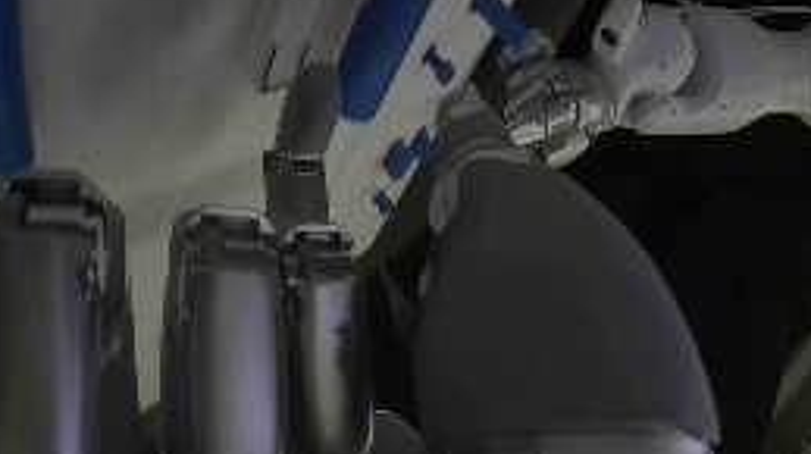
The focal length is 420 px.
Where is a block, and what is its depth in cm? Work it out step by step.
Position in the image: (383, 36)
Opposite edges: (352, 25), (406, 50)
Size in pixels = sqrt((406 - 352)^2 + (50 - 25)^2) = 60 px
True size ≈ 2.4 cm
Distance = focal length * true size / size in pixels = 420 * 2.4 / 60 = 16.8 cm
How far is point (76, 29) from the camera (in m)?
0.096
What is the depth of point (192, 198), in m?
0.183
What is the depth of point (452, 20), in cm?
26.1
